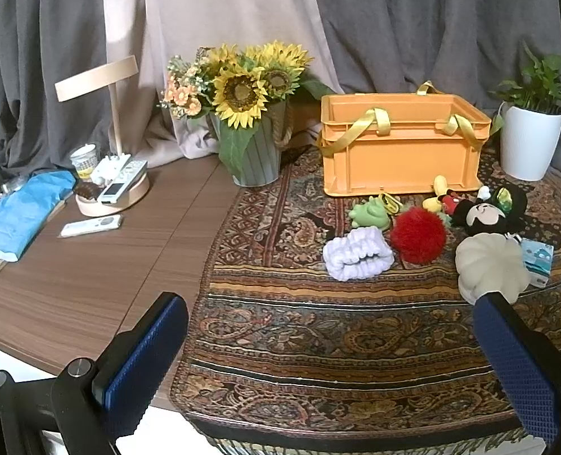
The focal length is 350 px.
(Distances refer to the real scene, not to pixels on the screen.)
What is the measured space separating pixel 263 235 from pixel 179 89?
0.921 feet

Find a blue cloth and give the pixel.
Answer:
(22,214)

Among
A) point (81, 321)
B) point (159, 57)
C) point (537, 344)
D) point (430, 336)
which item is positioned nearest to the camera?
point (537, 344)

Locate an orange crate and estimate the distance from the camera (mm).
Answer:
(402, 146), 540 mm

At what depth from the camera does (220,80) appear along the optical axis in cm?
50.3

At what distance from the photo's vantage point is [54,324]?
0.425 m

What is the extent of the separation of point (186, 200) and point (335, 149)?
31.6cm

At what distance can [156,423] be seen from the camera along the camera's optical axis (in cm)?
32.1

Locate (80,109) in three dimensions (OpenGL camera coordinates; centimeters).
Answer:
(-57.7, 31.0, -81.4)

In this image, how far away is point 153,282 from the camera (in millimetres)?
485

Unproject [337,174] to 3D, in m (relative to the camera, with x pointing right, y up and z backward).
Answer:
(0.100, 0.092, -0.589)

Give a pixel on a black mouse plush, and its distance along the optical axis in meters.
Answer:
(489, 211), 0.435 meters

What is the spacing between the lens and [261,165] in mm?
660

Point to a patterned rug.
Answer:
(335, 337)

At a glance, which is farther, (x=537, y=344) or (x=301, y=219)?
(x=301, y=219)

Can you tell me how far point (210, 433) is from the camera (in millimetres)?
316

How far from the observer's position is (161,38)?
657 millimetres

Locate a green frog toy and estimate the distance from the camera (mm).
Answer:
[368, 212], 498 mm

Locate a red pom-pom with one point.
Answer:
(417,235)

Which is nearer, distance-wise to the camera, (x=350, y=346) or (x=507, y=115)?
(x=350, y=346)

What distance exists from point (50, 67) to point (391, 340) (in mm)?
976

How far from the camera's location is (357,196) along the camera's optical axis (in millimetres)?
606

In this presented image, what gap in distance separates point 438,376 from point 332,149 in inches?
15.59
